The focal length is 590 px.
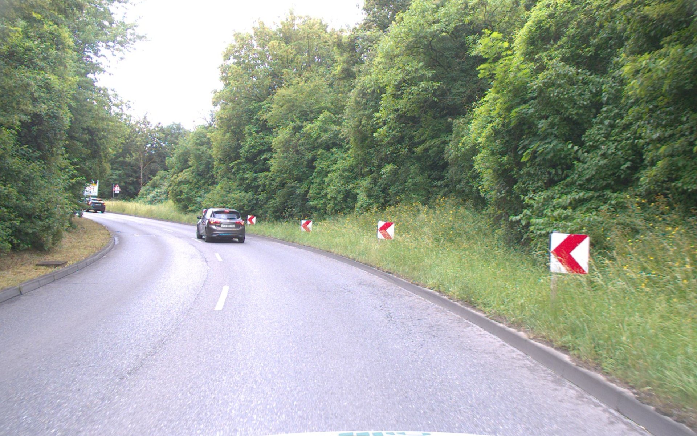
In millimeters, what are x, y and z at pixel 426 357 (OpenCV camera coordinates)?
(791, 1490, 6395)

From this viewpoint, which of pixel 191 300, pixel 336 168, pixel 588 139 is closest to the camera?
pixel 191 300

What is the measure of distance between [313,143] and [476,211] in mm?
17716

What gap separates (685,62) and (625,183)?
11.0 ft

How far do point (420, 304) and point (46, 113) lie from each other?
8538 mm

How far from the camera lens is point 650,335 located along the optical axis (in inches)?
213

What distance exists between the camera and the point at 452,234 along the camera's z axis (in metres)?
16.6

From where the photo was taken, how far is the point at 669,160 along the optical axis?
369 inches

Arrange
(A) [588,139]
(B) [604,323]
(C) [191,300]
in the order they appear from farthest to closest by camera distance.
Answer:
1. (A) [588,139]
2. (C) [191,300]
3. (B) [604,323]

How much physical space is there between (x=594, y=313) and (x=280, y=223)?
28612 mm

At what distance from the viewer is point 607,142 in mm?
11553

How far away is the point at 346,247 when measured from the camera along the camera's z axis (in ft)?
64.8

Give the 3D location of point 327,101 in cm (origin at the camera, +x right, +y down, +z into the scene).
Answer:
(-183, -727, 3980)

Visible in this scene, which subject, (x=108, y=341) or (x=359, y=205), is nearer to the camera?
(x=108, y=341)

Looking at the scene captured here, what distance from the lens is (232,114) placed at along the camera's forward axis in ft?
139

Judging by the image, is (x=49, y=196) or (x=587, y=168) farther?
(x=49, y=196)

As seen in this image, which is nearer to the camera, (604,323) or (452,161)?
(604,323)

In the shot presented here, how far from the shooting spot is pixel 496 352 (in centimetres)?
661

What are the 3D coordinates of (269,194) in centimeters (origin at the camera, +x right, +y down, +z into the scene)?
(-564, -127, 3920)

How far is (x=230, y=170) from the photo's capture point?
48.0 metres

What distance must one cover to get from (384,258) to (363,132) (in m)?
13.4

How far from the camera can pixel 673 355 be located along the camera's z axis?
4.91 metres

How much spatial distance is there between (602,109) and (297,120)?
24.4 meters
